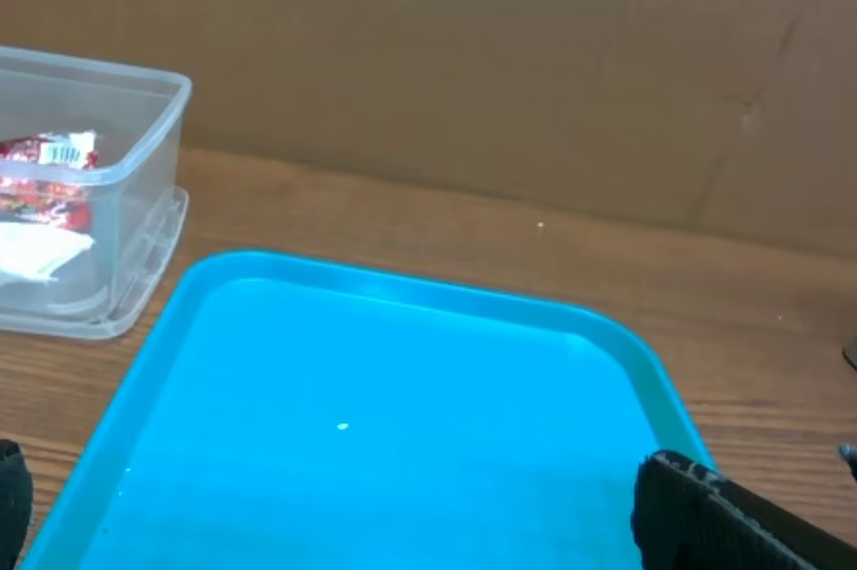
Vertical direction of the red snack wrapper from the tray at pixel x=379, y=434 in the frame: up
The sideways direction that takes the gripper away from the red snack wrapper is right.
To reach the red snack wrapper, the tray at pixel x=379, y=434 would have to move horizontally in the image, toward the left.
